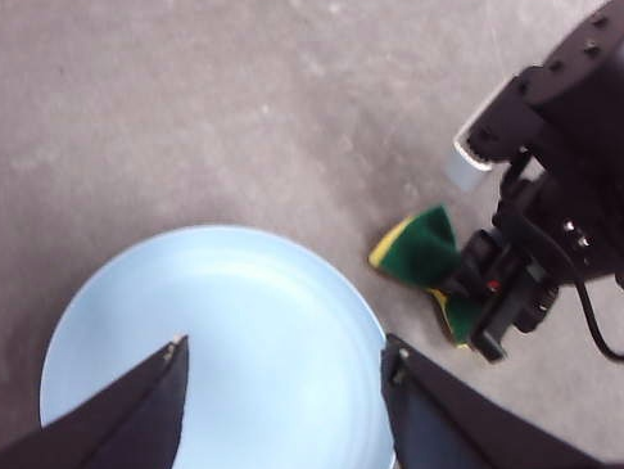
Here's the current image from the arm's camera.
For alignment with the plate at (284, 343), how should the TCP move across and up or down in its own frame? 0.1 cm left / 12.1 cm down
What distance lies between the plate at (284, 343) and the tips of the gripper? roughly 24.0 cm
